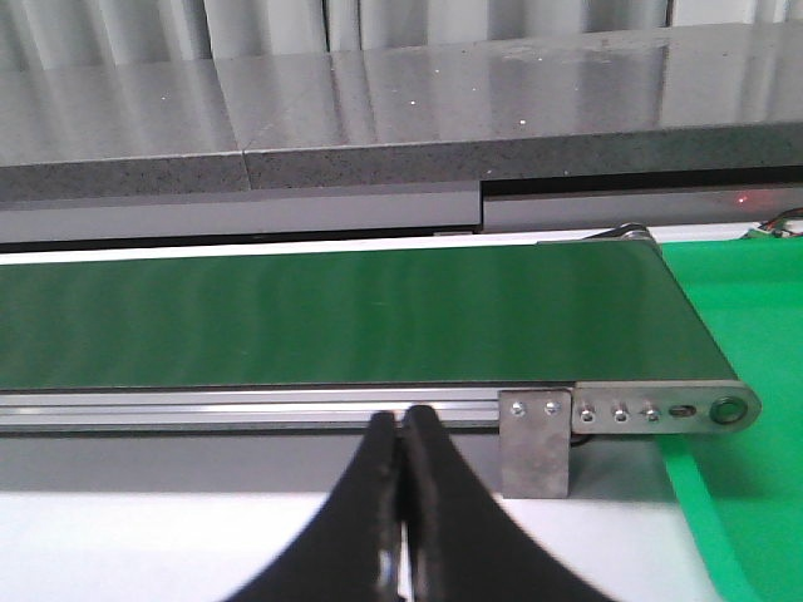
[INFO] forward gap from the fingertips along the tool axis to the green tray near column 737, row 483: 6.5 inches.
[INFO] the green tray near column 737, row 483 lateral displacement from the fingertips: 6.7 inches to the right.
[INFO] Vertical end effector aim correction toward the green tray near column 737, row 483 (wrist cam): Down.
